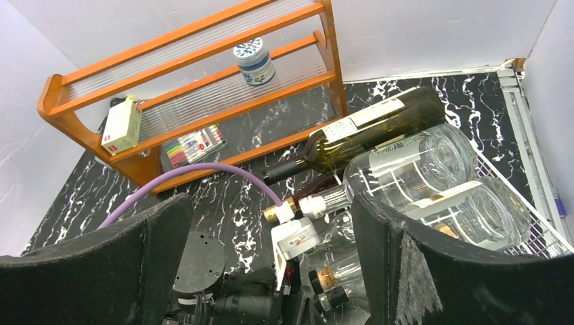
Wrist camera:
forward reach from the gripper tips to the white label @ x=377, y=112: 25.8 cm
L/R of the white label @ x=377, y=112 w.r.t. gripper: Right
